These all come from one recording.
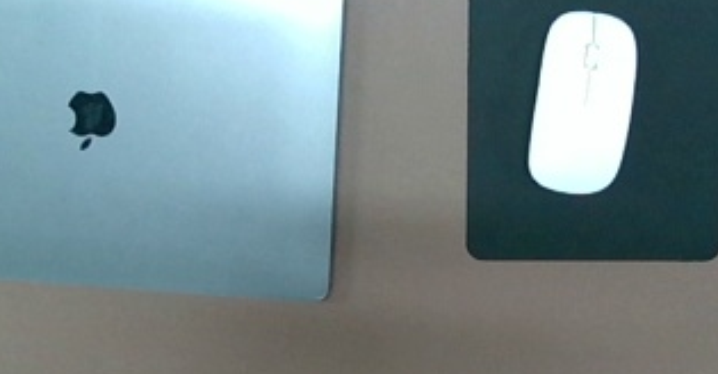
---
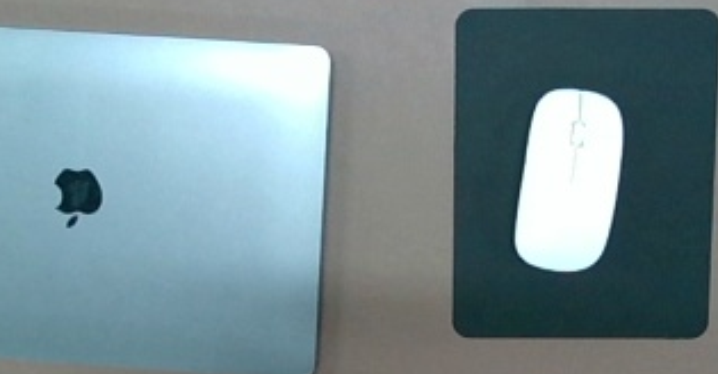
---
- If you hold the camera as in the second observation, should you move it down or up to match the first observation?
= down
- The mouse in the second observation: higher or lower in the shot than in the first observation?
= lower
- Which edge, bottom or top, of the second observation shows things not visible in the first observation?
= top
